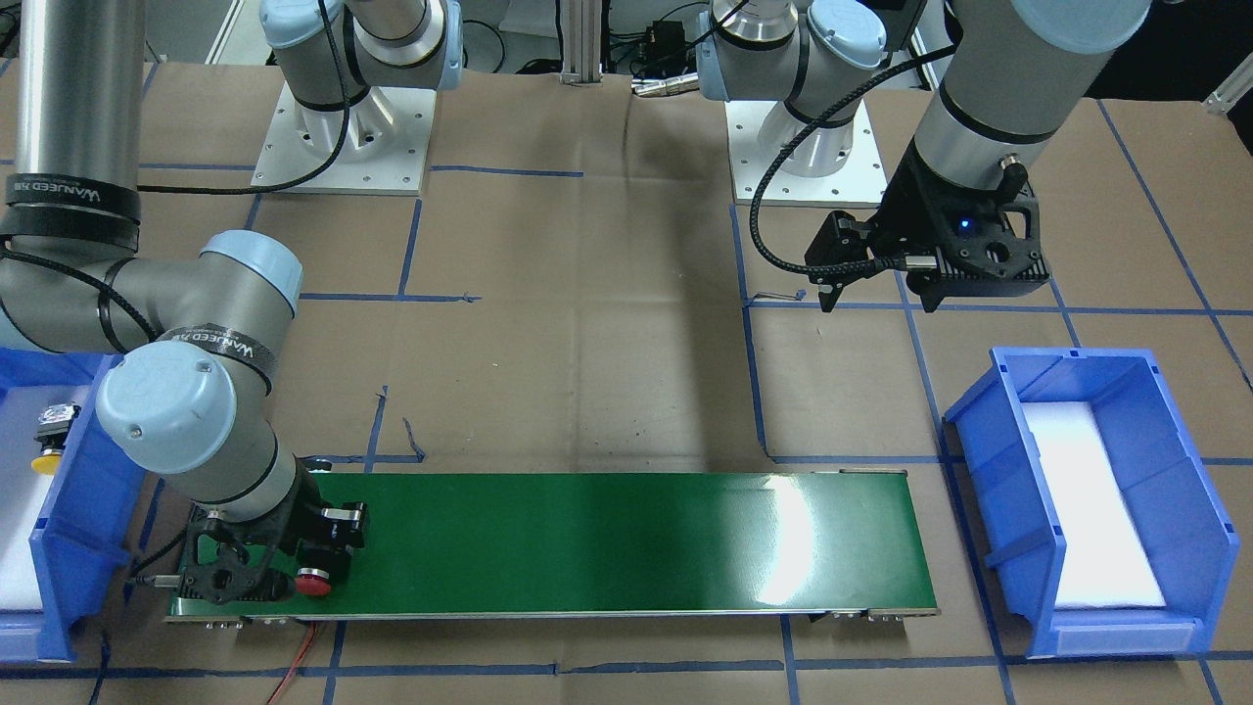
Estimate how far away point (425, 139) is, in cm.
110.0
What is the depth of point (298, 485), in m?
0.571
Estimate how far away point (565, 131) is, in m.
1.141
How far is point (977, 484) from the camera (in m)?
0.853
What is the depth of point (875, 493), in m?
0.778
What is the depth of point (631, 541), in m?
0.742
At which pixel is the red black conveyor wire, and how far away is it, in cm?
(311, 628), 73.3 cm
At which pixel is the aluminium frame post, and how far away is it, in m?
(582, 20), 1.090 m
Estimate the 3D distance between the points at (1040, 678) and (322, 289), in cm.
101.6
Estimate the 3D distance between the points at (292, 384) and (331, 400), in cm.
6.0
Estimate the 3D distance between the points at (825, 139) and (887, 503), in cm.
57.3
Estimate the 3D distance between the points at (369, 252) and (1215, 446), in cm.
119.2
